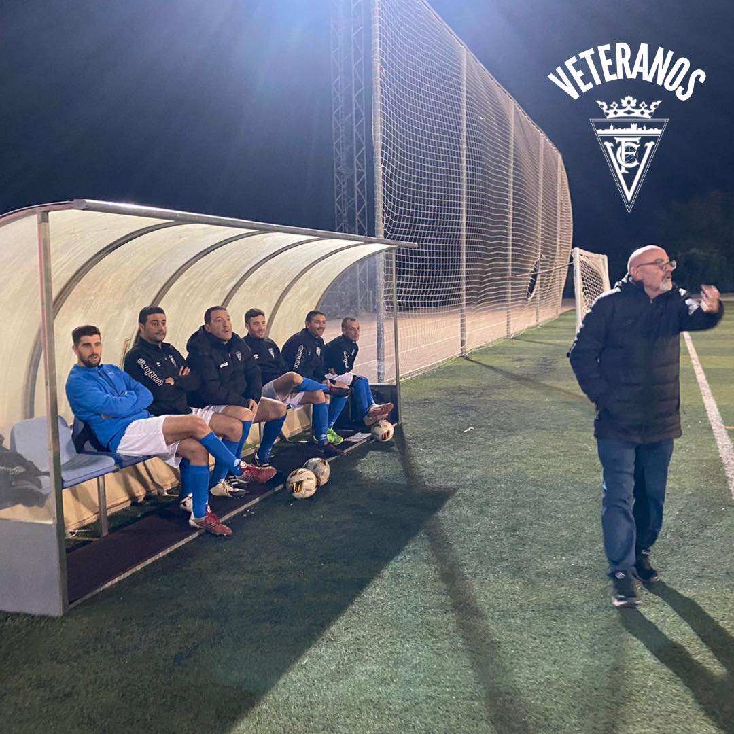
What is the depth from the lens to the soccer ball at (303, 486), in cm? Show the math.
Edges: (285, 484), (318, 484)
Real size across the line of sight ≈ 23.0 cm
Size in pixels = 318 - 285 = 33 px
Focal length ≈ 720 px
Distance from the camera = focal length * real size / size in pixels = 720 * 23.0 / 33 = 501.8 cm
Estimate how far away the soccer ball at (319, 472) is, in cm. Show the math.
Edges: (309, 459), (327, 482)
Real size across the line of sight ≈ 22.2 cm
Size in pixels = sqrt((327 - 309)^2 + (482 - 459)^2) = 29 px
Distance from the camera = focal length * real size / size in pixels = 720 * 22.2 / 29 = 551.2 cm
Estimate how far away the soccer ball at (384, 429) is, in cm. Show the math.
Edges: (371, 431), (394, 431)
Real size across the line of sight ≈ 21.9 cm
Size in pixels = 394 - 371 = 23 px
Distance from the camera = focal length * real size / size in pixels = 720 * 21.9 / 23 = 685.6 cm
